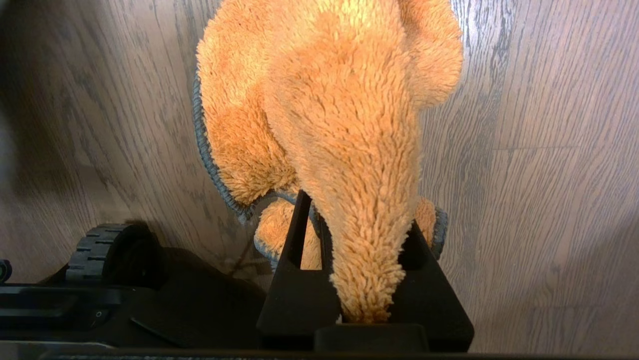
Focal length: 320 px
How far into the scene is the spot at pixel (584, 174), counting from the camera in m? 0.458 m
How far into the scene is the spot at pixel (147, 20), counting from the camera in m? 0.405 m
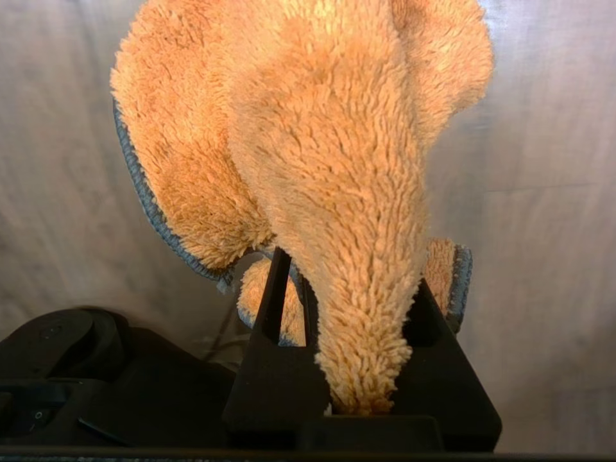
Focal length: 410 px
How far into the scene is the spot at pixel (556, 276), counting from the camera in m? 0.490 m
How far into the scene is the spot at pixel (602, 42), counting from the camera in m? 0.388 m
